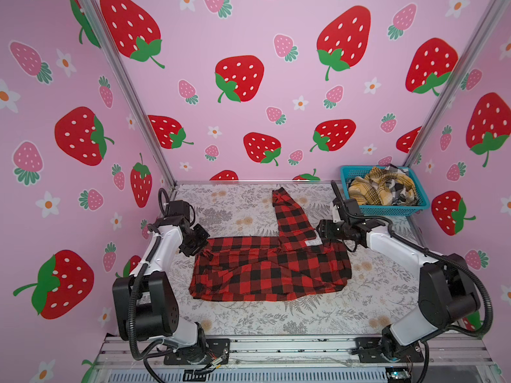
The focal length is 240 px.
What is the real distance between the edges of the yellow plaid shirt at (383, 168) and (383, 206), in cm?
21.4
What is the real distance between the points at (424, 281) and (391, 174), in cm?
74.2
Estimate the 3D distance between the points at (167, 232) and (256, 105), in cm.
62.1
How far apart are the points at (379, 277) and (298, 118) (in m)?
0.72
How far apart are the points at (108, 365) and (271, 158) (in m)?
0.98
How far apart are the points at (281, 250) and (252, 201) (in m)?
0.31
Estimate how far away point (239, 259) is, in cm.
95.0
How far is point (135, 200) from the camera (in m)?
0.95
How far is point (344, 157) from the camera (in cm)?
115.2
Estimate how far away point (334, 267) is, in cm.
92.0
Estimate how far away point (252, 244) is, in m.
0.99
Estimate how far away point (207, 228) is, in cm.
106.1
